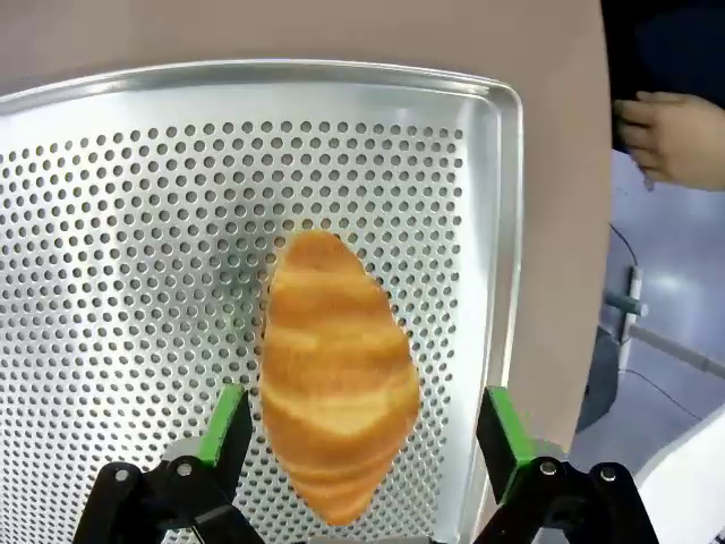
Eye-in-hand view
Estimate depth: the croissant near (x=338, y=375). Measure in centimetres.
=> 14.6 centimetres or so.
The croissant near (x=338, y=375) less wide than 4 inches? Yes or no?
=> yes
